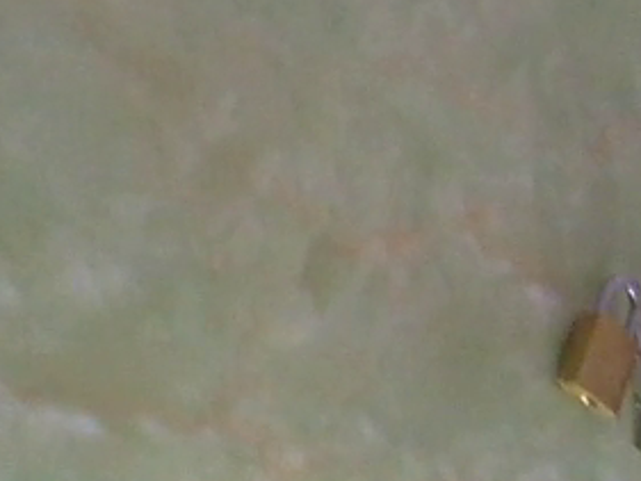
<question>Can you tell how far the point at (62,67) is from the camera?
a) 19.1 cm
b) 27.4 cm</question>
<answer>a</answer>
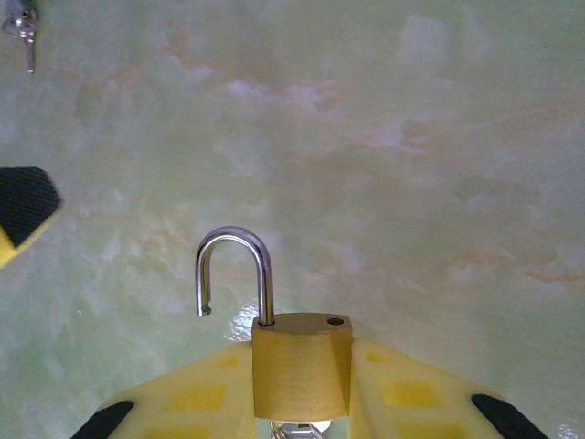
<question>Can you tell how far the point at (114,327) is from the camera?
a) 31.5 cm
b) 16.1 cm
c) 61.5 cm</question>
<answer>b</answer>
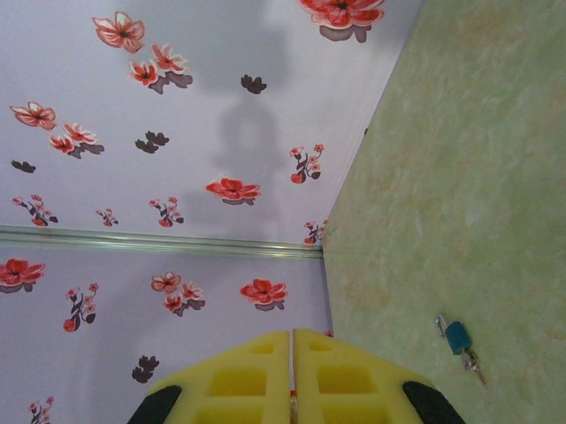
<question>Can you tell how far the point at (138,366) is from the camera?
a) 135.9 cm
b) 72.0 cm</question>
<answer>b</answer>
